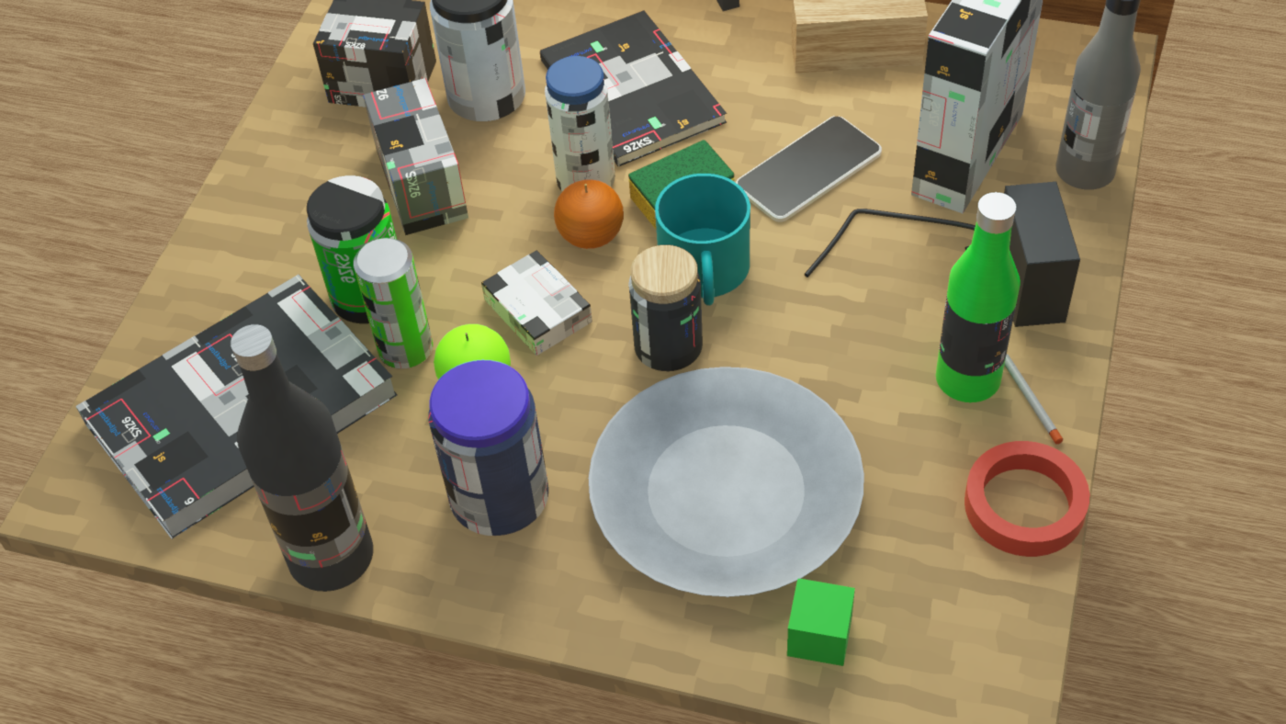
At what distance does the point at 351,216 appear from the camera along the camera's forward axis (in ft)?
5.10

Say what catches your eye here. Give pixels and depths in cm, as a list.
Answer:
- jar (344, 233): 154.7 cm

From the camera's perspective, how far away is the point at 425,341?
1601 millimetres

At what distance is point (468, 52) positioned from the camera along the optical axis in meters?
1.73

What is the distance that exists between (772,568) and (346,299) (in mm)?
487

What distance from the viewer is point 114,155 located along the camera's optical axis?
309.0 centimetres

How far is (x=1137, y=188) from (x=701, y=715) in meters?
1.23

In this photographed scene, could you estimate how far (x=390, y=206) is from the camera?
1.75 m

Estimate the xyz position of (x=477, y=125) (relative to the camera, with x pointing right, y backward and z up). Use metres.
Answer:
(-0.176, -1.812, 0.251)

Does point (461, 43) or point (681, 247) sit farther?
point (461, 43)

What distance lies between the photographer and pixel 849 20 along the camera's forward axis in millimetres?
1782

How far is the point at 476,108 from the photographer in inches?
70.58

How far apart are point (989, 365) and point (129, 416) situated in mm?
780

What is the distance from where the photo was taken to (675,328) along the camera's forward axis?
154.2cm

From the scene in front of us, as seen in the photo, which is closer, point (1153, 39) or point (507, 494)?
point (507, 494)

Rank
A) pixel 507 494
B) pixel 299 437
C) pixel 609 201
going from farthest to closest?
pixel 609 201 → pixel 507 494 → pixel 299 437

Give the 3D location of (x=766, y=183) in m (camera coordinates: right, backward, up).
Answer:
(0.125, -1.729, 0.181)

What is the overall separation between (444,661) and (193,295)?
90.8 centimetres
